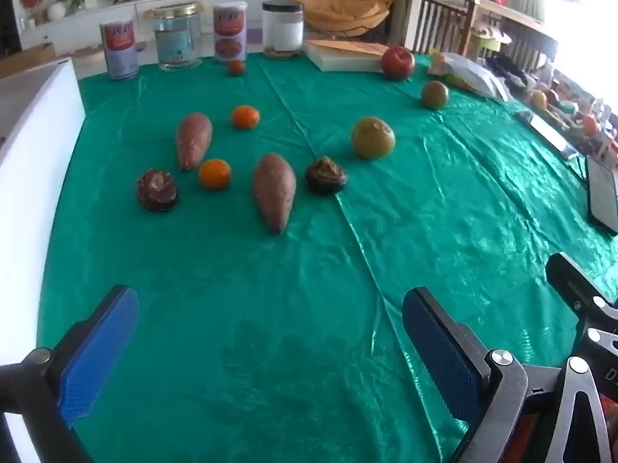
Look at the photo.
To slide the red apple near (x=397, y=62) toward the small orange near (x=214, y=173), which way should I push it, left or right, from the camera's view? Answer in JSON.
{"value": "left"}
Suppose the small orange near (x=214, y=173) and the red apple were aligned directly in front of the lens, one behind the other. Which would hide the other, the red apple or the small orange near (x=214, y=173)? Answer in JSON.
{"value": "the small orange"}
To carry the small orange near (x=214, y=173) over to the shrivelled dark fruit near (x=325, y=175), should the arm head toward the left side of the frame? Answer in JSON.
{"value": "no"}
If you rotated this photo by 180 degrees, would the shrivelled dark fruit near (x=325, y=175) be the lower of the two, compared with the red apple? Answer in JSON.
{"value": "no"}
